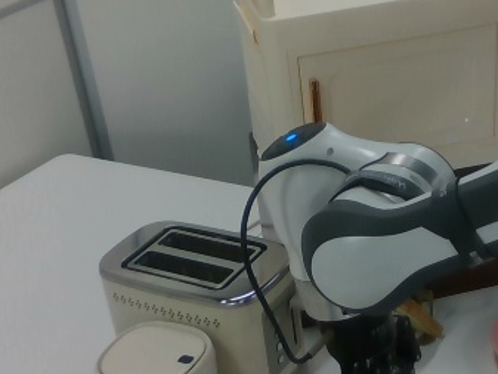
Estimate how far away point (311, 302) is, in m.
0.858
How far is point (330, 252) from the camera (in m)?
0.701
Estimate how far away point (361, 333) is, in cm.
86.9
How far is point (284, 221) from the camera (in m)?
0.814
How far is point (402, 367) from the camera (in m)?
0.947
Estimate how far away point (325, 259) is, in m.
0.704
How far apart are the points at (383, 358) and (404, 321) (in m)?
0.054
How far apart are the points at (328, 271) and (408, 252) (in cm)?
6.7
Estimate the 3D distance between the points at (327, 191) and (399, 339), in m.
0.235
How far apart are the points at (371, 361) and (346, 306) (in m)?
0.199
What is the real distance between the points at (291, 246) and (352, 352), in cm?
12.8
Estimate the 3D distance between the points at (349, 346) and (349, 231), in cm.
21.1
